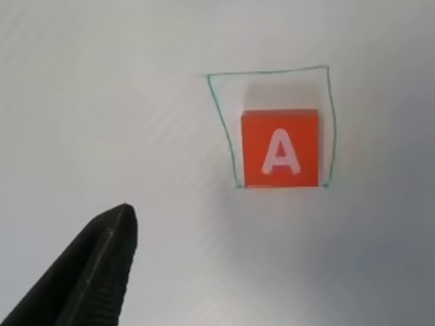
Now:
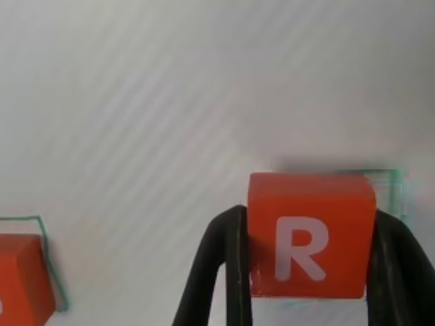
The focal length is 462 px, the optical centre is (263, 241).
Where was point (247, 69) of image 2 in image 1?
out of view
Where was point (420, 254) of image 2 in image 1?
on the gripper
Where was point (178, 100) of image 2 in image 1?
out of view
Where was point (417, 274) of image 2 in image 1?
on the gripper
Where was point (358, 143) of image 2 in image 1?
out of view
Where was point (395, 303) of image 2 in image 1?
on the gripper
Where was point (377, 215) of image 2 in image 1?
on the gripper
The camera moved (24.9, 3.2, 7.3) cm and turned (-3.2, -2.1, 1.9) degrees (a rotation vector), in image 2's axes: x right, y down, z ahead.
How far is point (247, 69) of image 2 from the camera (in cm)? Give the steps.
Match in image 1: out of view, so can't triangulate
Depth by eye ~ 12.5 cm
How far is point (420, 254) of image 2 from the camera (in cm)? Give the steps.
Match in image 1: it moves with the camera, so can't triangulate
Depth by eye ~ 10.0 cm
